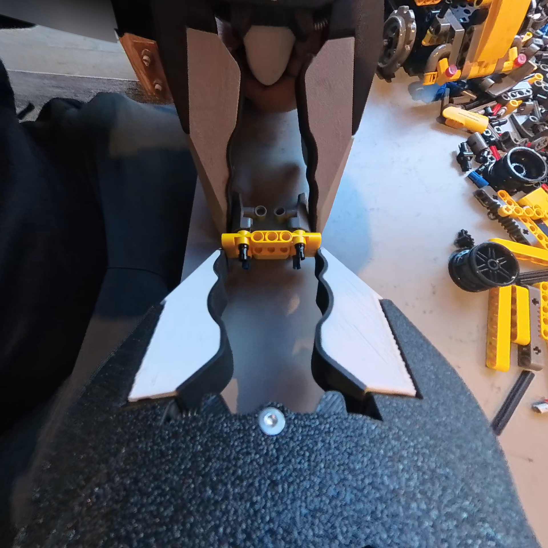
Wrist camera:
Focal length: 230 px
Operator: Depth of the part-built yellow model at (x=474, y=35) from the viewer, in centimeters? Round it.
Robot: 17cm.
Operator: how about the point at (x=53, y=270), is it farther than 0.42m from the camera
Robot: No.
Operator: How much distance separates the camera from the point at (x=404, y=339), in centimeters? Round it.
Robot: 8cm.
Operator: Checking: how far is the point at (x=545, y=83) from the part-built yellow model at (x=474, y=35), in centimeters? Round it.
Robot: 11cm.
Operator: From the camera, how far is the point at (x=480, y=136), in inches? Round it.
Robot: 7in.
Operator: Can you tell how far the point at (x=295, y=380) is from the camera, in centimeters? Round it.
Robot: 14cm.
